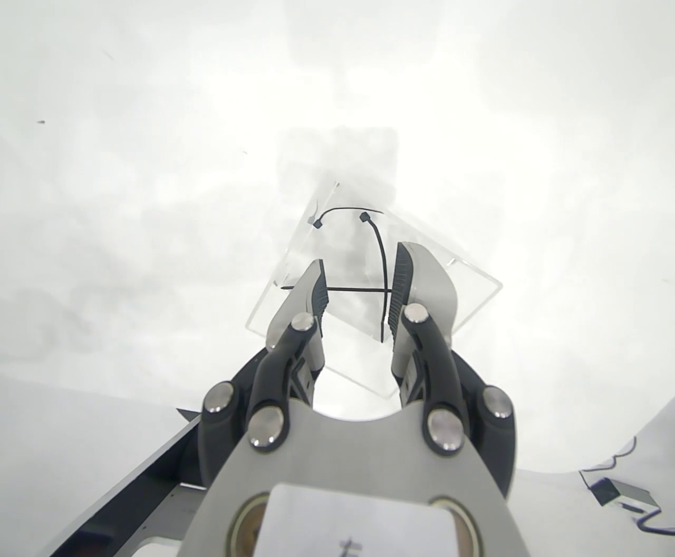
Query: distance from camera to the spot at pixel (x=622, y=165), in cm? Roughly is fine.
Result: 12 centimetres.
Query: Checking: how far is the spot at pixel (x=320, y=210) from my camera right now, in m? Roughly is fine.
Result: 0.14 metres.
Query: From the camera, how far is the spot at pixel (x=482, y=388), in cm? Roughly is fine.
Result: 7 centimetres.
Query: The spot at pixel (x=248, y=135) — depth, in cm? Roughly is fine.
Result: 13 centimetres.
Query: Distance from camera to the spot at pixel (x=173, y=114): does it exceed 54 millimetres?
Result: Yes.
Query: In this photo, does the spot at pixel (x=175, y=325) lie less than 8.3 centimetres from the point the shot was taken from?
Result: No.
